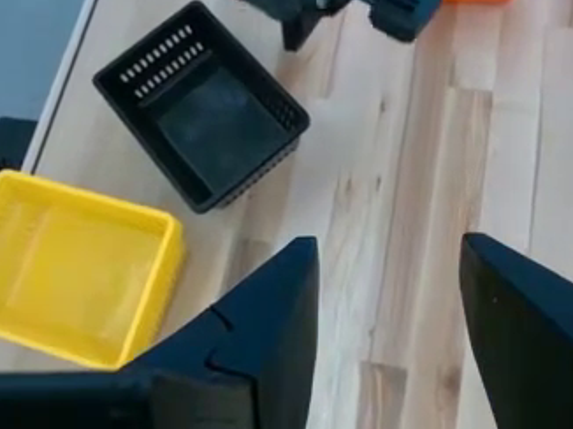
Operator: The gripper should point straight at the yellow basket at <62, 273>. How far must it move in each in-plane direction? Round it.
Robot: Left by 0.23 m and down by 0.19 m.
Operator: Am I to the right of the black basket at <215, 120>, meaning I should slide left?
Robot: Yes.
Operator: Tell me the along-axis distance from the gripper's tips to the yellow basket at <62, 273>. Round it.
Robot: 0.31 m.
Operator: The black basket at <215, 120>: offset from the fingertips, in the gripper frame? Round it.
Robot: Left by 0.12 m, down by 0.09 m and forward by 0.41 m.
